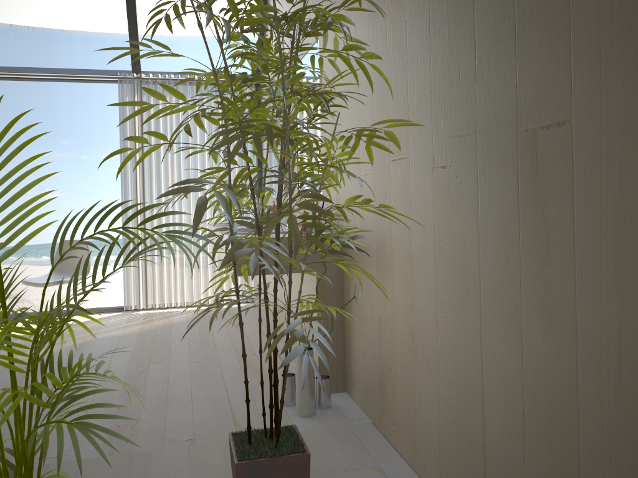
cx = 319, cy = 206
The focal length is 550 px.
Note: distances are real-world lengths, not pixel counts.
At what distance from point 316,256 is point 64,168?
13.3 m

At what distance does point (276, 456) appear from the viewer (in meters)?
1.46

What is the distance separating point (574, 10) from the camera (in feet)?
3.57

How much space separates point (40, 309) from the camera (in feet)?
4.36

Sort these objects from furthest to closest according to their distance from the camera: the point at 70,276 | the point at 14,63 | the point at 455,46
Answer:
the point at 14,63 → the point at 70,276 → the point at 455,46

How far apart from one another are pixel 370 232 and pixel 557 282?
117 centimetres

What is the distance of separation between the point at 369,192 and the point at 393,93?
46 cm

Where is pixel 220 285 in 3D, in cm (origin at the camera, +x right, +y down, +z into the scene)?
(-31, 25, 171)

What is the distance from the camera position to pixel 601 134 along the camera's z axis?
103cm

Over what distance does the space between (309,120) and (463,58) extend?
46cm

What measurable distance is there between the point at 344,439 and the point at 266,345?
1002mm

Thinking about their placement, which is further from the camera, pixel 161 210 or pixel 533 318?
pixel 161 210

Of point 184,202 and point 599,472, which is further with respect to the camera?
point 184,202

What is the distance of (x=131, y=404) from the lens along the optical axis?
2607 millimetres

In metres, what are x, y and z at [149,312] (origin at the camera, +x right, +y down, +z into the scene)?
(-1.49, 0.94, 4.87)

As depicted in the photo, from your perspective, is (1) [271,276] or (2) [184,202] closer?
(1) [271,276]

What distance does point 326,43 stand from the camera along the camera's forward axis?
5.39ft

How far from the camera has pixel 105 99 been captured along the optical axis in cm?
1453

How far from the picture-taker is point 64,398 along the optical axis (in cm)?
134

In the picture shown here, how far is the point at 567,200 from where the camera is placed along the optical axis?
3.68 ft

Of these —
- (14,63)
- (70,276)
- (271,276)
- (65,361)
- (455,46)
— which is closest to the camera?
(455,46)

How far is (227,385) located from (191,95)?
9.64ft

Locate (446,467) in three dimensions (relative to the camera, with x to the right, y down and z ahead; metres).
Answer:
(0.39, 0.80, 1.68)
